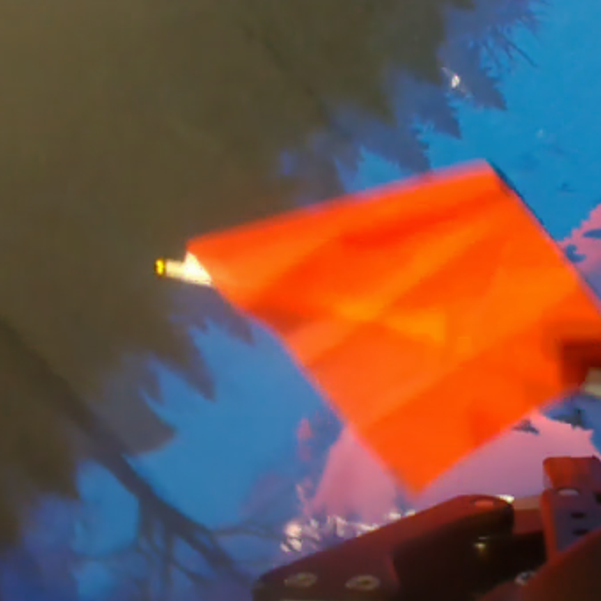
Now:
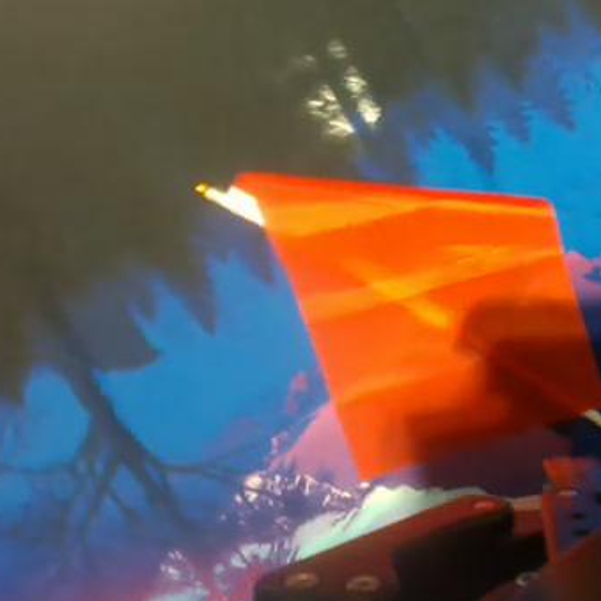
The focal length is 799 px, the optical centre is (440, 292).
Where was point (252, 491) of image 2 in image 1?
[295, 540]
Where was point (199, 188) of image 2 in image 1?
[158, 264]
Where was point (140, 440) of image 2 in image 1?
[183, 509]
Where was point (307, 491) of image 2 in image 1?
[340, 532]
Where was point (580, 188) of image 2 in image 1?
[531, 169]
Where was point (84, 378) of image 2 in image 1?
[119, 464]
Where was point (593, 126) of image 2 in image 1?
[526, 99]
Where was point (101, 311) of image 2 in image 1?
[115, 401]
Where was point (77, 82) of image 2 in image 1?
[29, 200]
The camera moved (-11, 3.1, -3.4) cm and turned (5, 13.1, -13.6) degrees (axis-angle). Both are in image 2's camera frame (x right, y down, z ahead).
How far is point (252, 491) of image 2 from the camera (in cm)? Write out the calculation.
In image 1: (295, 540)
Lens distortion: small
Corrected for the turn = (295, 540) rotated by (-5, -13.1, 13.6) degrees = (16, 573)
Parallax in x = 16 - 252 = -236 px
Pixels from centre = 16 - 440 = -424 px
Depth = (focal length · move right - pixels from centre · move ahead) / parallax = (799 · (-11) - (-424) · (-3.4)) / (-236) = (-8789 - 1441.6) / (-236) = -10230.6 / (-236) = 43.4 cm
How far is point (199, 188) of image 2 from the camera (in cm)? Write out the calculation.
In image 1: (158, 264)
Lens distortion: small
Corrected for the turn = (158, 264) rotated by (-5, -13.1, 13.6) degrees = (-58, 238)
Parallax in x = -58 - 199 = -257 px
Pixels from centre = -58 - 440 = -498 px
Depth = (focal length · move right - pixels from centre · move ahead) / parallax = (799 · (-11) - (-498) · (-3.4)) / (-257) = (-8789 - 1693.2) / (-257) = -10482.2 / (-257) = 40.8 cm
